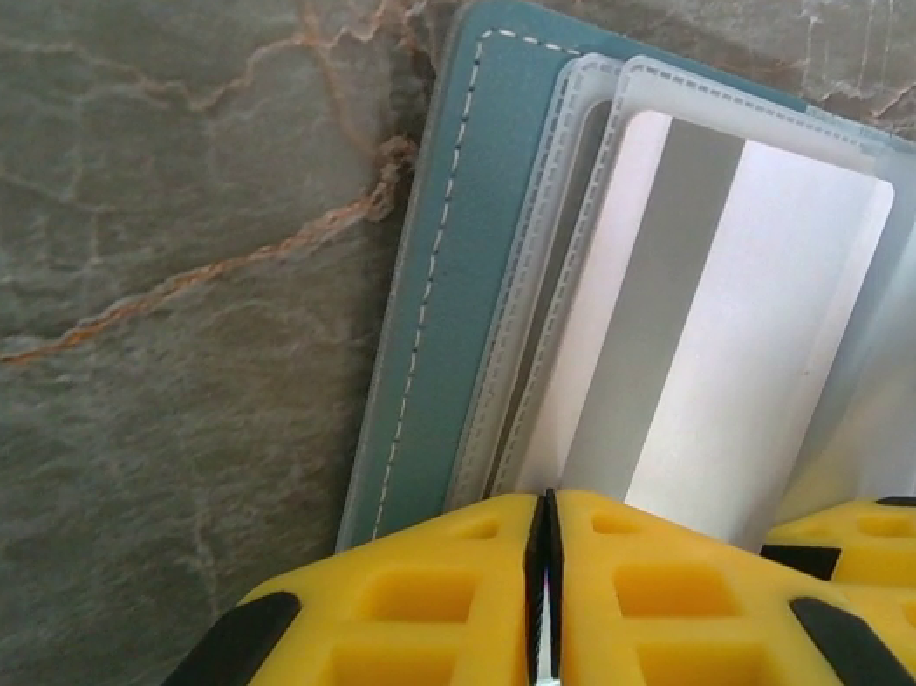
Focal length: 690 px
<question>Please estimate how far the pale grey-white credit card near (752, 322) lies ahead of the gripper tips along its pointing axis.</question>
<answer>Approximately 2.0 cm</answer>
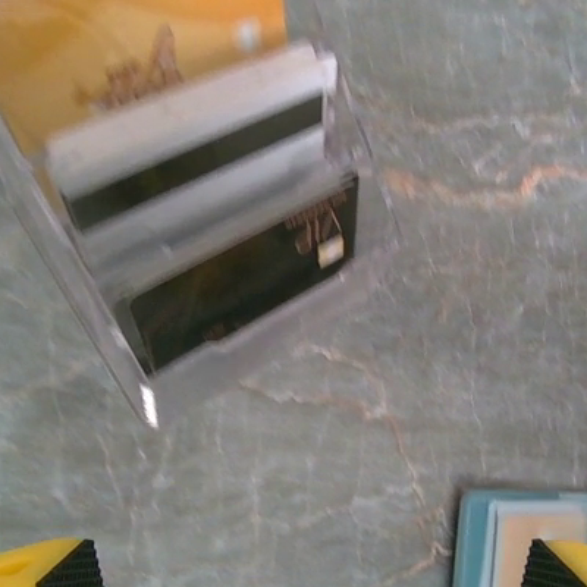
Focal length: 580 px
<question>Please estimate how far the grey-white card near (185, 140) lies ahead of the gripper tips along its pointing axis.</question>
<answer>Approximately 10.1 cm</answer>
